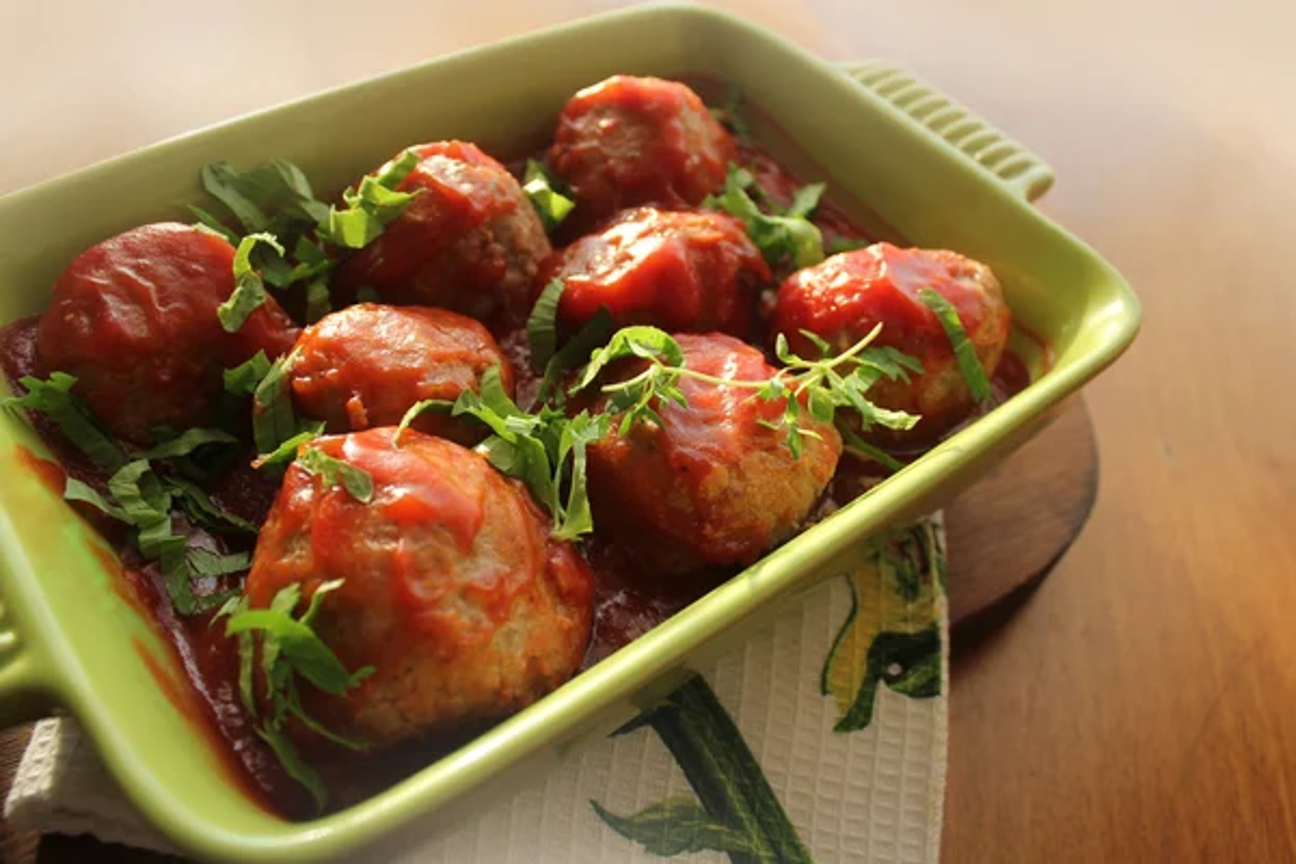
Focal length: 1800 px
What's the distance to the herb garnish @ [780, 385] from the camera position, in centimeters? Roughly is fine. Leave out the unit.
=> 29
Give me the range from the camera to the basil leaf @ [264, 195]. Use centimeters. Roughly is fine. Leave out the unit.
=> 32
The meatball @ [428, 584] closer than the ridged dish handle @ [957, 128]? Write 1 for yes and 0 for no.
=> 1
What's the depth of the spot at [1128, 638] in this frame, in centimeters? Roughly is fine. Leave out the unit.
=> 35
